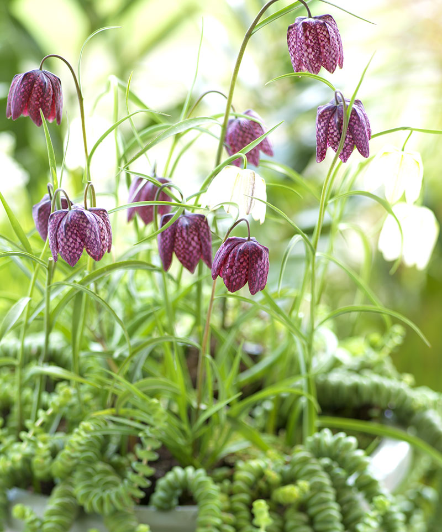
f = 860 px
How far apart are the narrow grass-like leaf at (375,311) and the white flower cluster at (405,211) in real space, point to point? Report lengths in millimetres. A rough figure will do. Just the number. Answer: 88
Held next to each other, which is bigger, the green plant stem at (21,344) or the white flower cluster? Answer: green plant stem
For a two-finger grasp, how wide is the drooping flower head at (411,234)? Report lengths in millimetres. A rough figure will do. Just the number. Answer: 40
